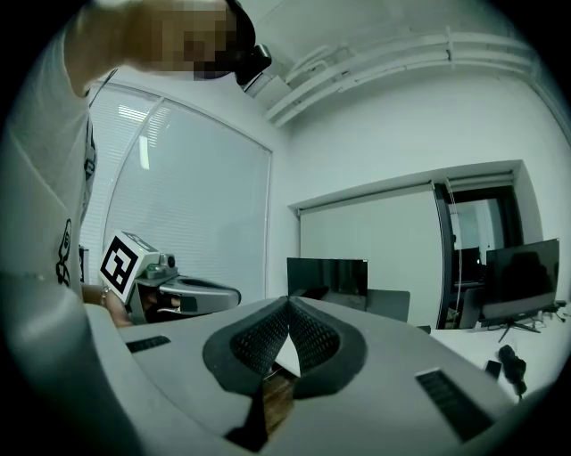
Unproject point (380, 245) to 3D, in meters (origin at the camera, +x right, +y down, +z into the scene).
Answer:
(0.776, 0.135, 0.999)

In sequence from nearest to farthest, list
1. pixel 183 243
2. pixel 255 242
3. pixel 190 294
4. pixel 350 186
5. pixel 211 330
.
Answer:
pixel 211 330
pixel 190 294
pixel 183 243
pixel 350 186
pixel 255 242

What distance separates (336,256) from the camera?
1.251 metres

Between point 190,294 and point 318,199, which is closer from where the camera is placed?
point 190,294

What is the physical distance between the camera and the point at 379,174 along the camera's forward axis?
0.929 m

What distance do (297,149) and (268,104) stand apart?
75.1 centimetres

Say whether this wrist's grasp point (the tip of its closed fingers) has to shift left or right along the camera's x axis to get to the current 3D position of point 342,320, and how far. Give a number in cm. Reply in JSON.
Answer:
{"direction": "right", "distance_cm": 3.7}

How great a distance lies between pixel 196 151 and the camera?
0.884 metres

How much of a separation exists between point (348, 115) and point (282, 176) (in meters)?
1.051

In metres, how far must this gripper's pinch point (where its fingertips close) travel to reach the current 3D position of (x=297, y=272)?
1.051

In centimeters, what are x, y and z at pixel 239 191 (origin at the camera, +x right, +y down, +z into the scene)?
(-44.1, -35.1, 117.0)

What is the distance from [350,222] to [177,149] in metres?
1.596

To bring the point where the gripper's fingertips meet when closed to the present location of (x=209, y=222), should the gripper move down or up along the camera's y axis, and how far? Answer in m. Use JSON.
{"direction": "up", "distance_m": 0.108}

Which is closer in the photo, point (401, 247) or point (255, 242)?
point (401, 247)

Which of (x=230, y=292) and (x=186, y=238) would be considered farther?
(x=186, y=238)

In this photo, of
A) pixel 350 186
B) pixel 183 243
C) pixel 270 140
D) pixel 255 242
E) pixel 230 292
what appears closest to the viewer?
pixel 230 292

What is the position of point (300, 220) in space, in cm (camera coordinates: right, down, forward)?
(15.2, -10.9, 164.4)

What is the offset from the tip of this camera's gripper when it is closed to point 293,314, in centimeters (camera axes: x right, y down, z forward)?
(1.2, 1.2, -1.4)

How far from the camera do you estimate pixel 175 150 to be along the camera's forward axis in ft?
2.492

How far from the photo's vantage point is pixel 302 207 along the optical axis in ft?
5.058

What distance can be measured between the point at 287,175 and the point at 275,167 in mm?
201

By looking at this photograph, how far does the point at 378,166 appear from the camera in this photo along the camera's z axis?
3.073 ft

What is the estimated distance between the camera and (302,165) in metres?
1.500

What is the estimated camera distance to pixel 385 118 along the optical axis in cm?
88.5

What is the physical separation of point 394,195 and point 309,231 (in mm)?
920

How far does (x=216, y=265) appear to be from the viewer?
96.4 cm

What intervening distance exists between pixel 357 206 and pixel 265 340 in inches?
51.97
